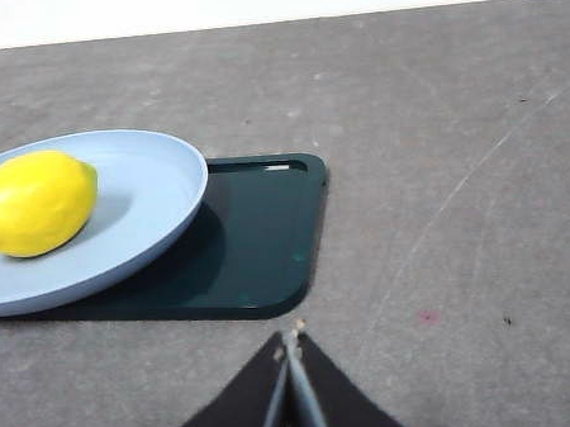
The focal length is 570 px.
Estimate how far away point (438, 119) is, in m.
0.45
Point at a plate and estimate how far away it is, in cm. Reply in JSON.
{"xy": [153, 175], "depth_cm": 40.7}
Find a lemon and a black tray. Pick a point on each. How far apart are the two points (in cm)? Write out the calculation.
Lemon: pixel (34, 200), depth ≈ 32.9 cm
Black tray: pixel (241, 264), depth ≈ 33.2 cm
Offset across the image ≈ 12.4 cm
Depth offset = 33.2 - 32.9 = 0.3 cm
Straight-line distance = sqrt(offset across the image^2 + depth offset^2) = sqrt(12.4^2 + 0.3^2) = 12.4 cm
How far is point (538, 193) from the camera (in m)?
0.36
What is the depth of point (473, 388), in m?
0.25
